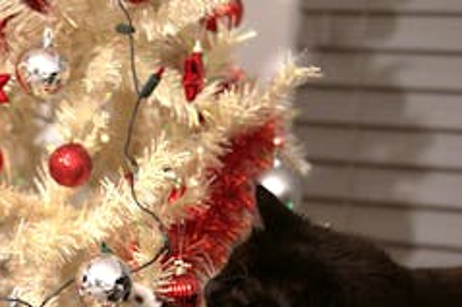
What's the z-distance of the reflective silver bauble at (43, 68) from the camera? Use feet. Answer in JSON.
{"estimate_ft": 4.1}
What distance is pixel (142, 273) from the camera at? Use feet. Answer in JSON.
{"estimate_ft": 4.1}
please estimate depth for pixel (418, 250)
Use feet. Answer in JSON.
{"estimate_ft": 5.4}
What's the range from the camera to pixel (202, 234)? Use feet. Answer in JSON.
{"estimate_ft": 4.4}
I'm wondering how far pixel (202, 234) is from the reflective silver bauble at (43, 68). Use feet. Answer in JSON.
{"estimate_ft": 0.6}
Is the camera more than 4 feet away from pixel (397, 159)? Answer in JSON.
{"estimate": true}
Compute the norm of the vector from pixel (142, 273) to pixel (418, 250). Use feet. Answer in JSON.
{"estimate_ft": 1.6}
